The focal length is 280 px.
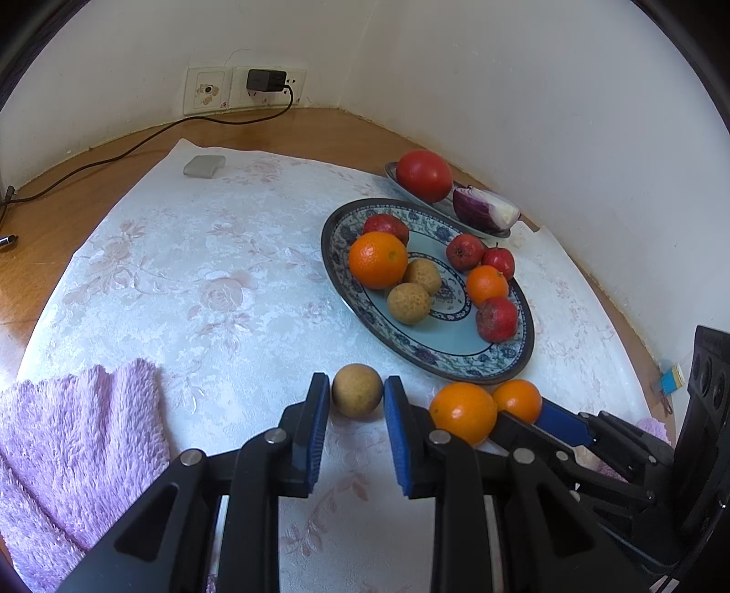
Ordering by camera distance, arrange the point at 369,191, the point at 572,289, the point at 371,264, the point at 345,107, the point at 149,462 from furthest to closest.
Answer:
the point at 345,107 → the point at 572,289 → the point at 369,191 → the point at 371,264 → the point at 149,462

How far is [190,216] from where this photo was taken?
0.571ft

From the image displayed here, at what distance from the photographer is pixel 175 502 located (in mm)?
47

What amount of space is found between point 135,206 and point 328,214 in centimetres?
16.7

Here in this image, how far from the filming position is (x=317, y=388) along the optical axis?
0.349 ft

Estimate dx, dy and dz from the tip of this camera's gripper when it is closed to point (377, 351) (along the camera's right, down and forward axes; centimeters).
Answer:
(1.4, -1.3, 2.2)

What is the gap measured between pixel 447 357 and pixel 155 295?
0.172 meters

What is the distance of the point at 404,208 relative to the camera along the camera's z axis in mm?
237

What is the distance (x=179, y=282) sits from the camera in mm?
138

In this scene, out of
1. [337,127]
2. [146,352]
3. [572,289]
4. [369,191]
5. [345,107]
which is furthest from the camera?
[345,107]

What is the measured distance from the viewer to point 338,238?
184mm

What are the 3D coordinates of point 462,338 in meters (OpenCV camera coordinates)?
(0.073, 0.018, 0.174)

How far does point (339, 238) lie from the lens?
186mm

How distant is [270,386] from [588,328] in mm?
368

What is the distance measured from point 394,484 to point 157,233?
8.24 inches

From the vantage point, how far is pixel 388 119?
1.769 ft

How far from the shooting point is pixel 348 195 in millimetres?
254

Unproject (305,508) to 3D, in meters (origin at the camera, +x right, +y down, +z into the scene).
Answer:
(-0.019, 0.080, 0.092)

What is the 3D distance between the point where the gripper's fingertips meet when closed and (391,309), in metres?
0.049

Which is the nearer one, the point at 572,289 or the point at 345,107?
the point at 572,289

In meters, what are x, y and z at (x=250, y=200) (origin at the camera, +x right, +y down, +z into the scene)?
(-0.083, -0.090, 0.204)

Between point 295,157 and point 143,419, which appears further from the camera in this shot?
point 295,157

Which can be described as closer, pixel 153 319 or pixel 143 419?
pixel 143 419

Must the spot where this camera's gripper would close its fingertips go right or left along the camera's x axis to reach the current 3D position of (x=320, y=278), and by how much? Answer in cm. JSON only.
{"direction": "left", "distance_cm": 2.0}

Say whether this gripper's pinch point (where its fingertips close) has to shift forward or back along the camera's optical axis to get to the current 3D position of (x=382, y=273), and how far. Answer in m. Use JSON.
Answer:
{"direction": "forward", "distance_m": 0.024}

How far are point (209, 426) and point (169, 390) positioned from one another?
0.99 inches

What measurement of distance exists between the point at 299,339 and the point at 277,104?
54.5 centimetres
